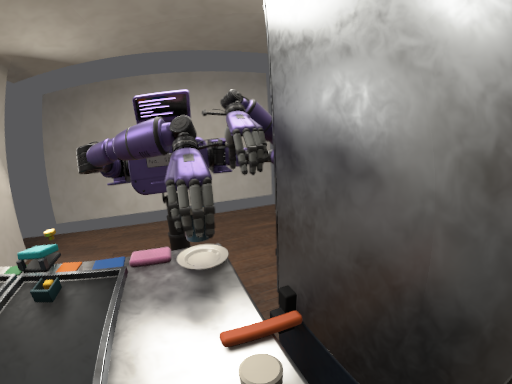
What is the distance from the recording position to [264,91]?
5072 mm

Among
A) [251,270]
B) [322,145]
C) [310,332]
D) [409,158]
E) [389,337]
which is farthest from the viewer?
[251,270]

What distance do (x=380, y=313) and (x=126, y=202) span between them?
16.650 feet

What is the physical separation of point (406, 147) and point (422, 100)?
94mm

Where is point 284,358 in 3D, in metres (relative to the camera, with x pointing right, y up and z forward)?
(0.053, -0.311, 0.345)

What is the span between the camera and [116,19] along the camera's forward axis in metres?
1.78

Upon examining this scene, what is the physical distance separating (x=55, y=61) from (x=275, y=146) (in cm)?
392.4

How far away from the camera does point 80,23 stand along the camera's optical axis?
61.66 inches

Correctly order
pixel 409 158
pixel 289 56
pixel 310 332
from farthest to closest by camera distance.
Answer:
pixel 310 332, pixel 289 56, pixel 409 158

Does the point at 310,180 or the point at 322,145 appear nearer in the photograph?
the point at 322,145

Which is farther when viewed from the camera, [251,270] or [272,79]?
[251,270]

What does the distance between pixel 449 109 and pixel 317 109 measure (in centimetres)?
38.1

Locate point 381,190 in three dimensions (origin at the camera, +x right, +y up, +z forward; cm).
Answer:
(26.4, 0.3, 43.0)

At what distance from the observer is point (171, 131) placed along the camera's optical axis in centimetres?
72.7

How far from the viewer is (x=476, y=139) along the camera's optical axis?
0.723 ft

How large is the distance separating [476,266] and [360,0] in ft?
1.89

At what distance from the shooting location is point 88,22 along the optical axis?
63.72 inches

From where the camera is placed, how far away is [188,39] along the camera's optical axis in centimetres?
280.6

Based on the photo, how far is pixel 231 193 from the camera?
207.53 inches

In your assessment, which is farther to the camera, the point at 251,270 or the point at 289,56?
the point at 251,270

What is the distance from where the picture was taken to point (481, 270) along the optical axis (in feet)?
0.72

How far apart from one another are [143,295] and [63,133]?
517.7cm

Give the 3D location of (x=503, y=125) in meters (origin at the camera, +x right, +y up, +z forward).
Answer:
(0.345, 0.093, 0.171)
